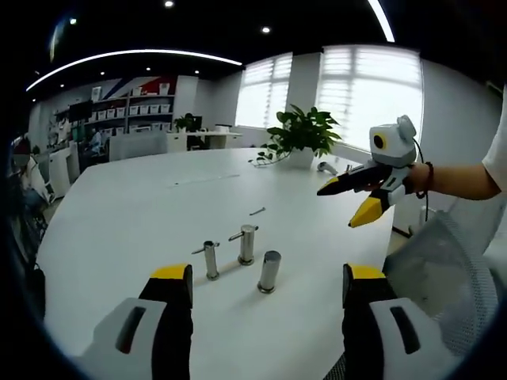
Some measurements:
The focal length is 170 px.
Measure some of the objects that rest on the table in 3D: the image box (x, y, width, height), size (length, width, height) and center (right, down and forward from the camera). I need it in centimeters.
- metal cylinder: [257, 250, 24, 44], [2.1, 1.5, 6.5], [1.8, 10.7, 19.3] cm

